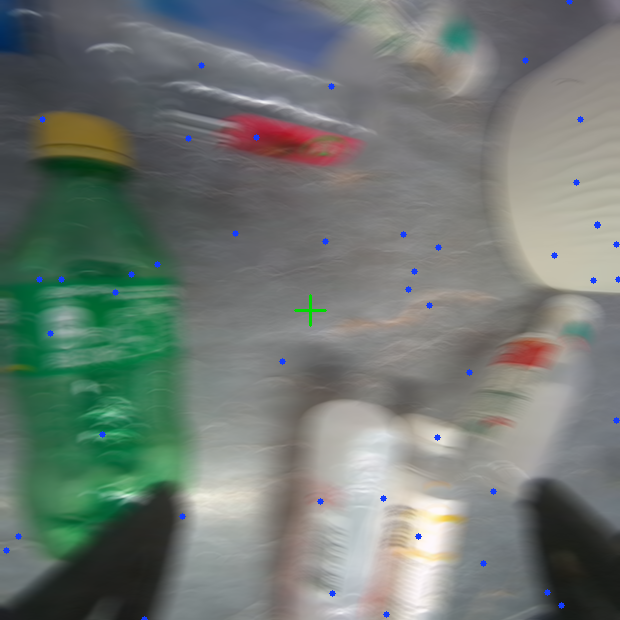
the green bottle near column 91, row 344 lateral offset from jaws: left: 9.1 cm
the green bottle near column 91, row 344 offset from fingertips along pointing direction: 4.7 cm
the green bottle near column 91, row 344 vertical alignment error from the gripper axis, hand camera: up: 1.9 cm
